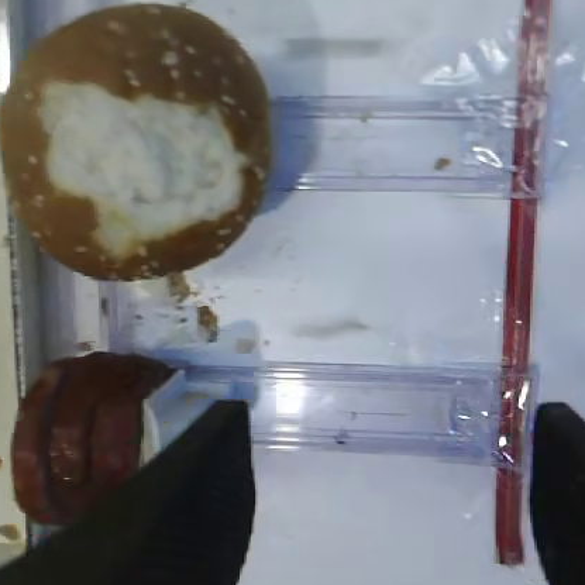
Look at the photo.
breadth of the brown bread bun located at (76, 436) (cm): 4
